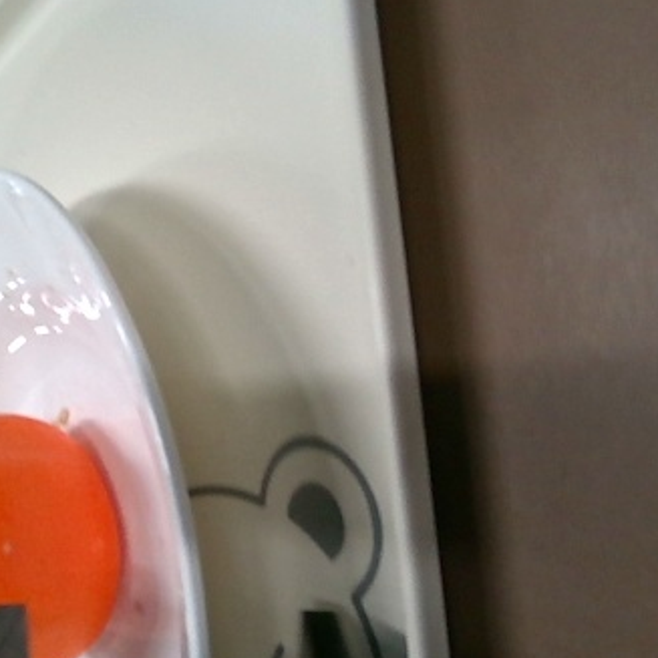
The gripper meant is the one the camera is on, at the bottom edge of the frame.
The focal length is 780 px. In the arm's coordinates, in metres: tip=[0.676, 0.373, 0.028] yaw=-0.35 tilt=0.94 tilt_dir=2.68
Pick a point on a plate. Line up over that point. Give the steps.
Plate: at (15, 312)
Where the gripper would land: (251, 624)
Error right in the image ≈ -0.097 m
Error up in the image ≈ 0.074 m
Image right, in the arm's axes = (cos(yaw), sin(yaw)) = (cos(-0.35), sin(-0.35)) = (0.939, -0.343)
Image up, in the arm's axes = (-sin(yaw), cos(yaw)) = (0.343, 0.939)
Move = error right × image right + error up × image up = -0.097 × (0.939, -0.343) + 0.074 × (0.343, 0.939) = (-0.066, 0.103) m
New position = tip + move = (0.676, 0.373) + (-0.066, 0.103) = (0.610, 0.476) m
Length of the move = √((-0.066)² + 0.103²) = 0.122 m
Already lined up (within 0.02 m)? 0.122 ≥ 0.02, so no
